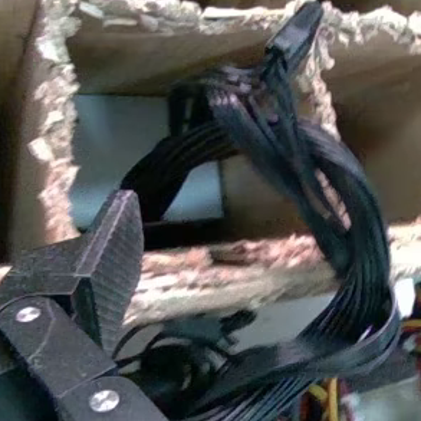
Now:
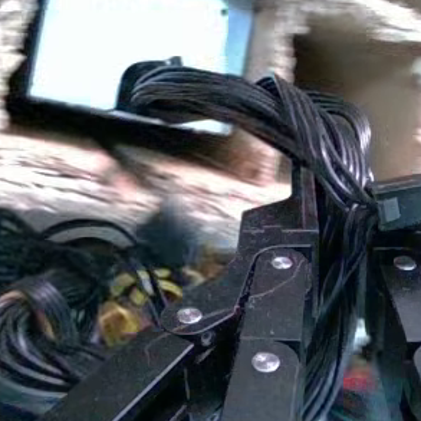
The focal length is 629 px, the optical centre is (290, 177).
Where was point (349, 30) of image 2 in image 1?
[385, 51]
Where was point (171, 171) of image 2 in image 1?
[261, 247]
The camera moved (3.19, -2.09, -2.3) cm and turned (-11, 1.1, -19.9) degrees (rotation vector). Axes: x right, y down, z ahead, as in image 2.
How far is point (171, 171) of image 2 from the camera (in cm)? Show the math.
Match in image 1: (261, 247)
Lens distortion: small
Without the rotation = (261, 247) rotated by (11, -1.1, 19.9) degrees = (248, 112)
Disparity in x = 248 − 171 = 77 px
Pixels from centre = 248 − 290 = -42 px
Depth = (focal length × move right − pixels from centre × move ahead) ÷ disparity = (629 × 3.19 − (-42) × (-2.3)) ÷ 77 = (2006.51 − 96.6) ÷ 77 = 1909.91 ÷ 77 = 24.8 cm
